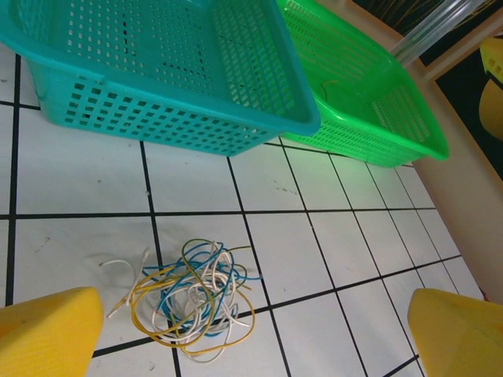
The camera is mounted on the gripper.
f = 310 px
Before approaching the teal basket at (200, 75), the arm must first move 2.7 inches to the left and 1.1 inches up.
